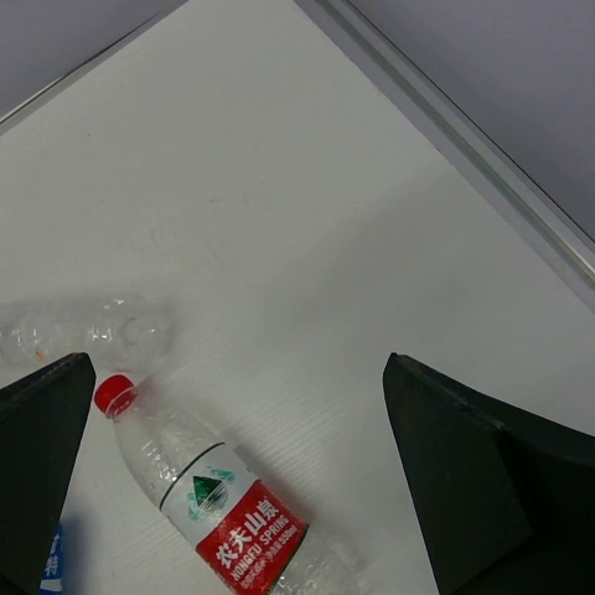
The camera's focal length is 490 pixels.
### Give the depth of the red cap relative to the camera. Use a full sentence.
The range from the camera to the red cap is 37.9 cm.

### Compute the lateral displacement of the red cap from the center of the fingertips. Use a full sentence.
The left/right gap between the gripper fingers and the red cap measures 9.2 cm to the left.

### How far is the red-labelled bottle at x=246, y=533 from where the fingertips are? Use a full sentence.
Measured from the fingertips, the red-labelled bottle is 19.6 cm away.

